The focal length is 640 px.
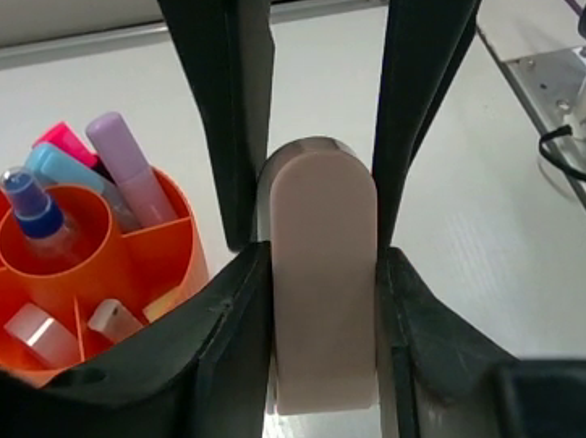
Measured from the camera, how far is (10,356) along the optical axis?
381 mm

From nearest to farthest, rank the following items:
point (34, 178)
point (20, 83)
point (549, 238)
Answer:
point (34, 178), point (549, 238), point (20, 83)

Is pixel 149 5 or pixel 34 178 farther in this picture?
pixel 149 5

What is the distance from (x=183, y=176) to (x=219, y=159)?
1.260 feet

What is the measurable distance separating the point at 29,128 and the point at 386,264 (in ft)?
1.66

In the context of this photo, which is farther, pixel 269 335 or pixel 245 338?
pixel 269 335

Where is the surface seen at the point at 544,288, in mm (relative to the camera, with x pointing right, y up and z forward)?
(186, -51, 454)

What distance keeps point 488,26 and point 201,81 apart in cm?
54.6

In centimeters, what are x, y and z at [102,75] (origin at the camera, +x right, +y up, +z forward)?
(-17.6, 13.4, 59.8)

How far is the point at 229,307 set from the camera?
4.19 inches

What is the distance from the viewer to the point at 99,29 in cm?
70.7

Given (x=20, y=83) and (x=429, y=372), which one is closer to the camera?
(x=429, y=372)

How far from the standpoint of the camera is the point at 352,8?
64.4 centimetres

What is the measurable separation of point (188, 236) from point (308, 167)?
0.28m

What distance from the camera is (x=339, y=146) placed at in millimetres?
132

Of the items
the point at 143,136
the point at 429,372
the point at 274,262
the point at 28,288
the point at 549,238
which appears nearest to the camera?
the point at 429,372

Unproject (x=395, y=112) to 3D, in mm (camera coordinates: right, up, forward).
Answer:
(22, 23, 136)

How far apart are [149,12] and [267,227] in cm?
62.4

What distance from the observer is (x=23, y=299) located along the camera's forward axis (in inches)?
15.28

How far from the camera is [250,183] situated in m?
0.15

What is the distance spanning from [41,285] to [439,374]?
0.32 m

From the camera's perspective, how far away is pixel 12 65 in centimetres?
61.7

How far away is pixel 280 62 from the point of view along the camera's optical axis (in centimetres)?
59.9
